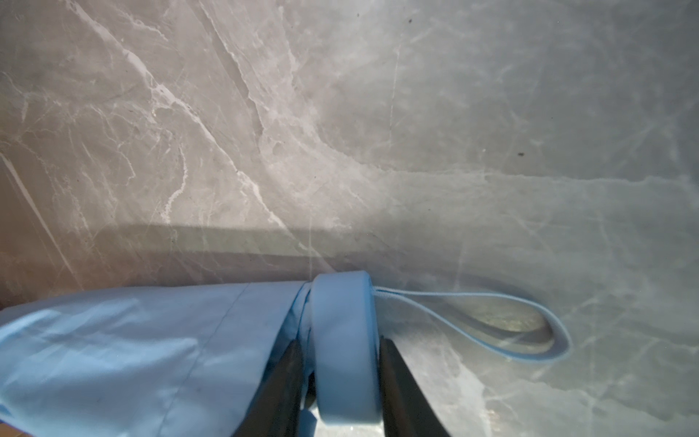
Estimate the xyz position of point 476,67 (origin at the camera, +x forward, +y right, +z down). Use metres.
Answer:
(0.104, 0.057, -0.059)

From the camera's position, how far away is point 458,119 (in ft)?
0.349

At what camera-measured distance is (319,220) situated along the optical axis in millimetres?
123

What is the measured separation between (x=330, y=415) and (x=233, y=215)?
9.9 cm

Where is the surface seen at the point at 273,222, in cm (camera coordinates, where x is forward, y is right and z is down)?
(12.9, -3.7, 0.4)

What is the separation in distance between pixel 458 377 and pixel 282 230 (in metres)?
0.104

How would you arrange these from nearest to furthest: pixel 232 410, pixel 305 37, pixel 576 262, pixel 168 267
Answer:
pixel 232 410
pixel 576 262
pixel 305 37
pixel 168 267

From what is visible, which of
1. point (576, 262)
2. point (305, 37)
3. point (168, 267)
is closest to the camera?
point (576, 262)

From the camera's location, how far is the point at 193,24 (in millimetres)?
140

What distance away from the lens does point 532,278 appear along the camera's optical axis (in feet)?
0.329

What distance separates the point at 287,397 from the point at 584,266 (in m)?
0.117

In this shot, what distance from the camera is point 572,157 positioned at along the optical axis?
0.096m

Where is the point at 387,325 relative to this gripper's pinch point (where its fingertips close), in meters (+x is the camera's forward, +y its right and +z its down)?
(0.020, 0.020, -0.002)

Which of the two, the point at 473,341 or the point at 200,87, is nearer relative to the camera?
the point at 473,341

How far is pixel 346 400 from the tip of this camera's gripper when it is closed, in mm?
15

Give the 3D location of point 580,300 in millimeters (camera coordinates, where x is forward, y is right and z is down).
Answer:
(96, 94, 32)

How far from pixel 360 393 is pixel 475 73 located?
0.125 meters

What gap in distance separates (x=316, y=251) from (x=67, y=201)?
0.184 meters

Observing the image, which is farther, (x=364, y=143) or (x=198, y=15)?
(x=198, y=15)

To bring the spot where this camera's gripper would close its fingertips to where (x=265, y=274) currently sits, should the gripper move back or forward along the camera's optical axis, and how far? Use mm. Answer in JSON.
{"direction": "forward", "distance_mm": 36}

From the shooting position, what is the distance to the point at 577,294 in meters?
0.097

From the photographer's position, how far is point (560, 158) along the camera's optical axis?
9.7 centimetres

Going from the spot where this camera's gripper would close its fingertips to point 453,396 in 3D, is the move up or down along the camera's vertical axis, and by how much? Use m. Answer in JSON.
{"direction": "down", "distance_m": 0.024}

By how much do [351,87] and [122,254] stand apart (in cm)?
17.0

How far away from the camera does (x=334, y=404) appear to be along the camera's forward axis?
8.2 cm

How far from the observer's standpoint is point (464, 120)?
106mm

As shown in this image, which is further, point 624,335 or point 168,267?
point 168,267
